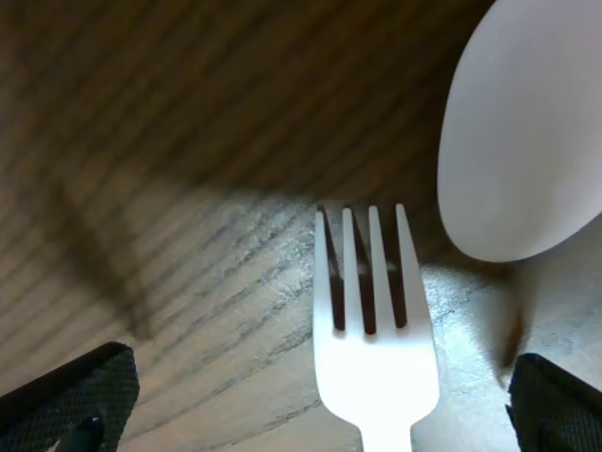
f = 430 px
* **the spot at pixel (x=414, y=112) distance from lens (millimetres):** 74
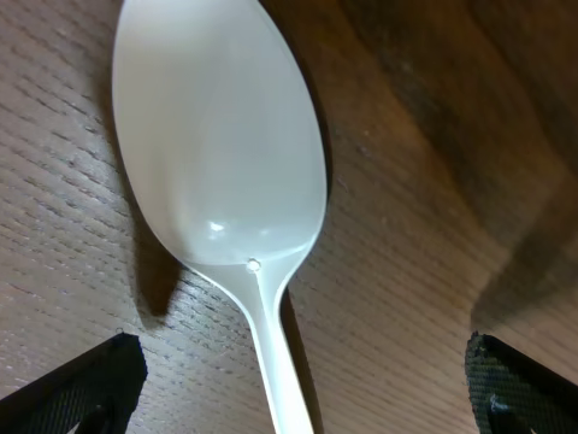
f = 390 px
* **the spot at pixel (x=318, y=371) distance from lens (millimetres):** 112
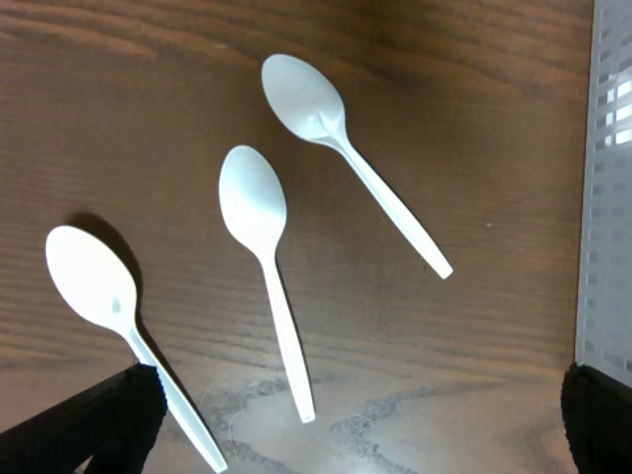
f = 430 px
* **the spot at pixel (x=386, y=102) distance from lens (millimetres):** 256
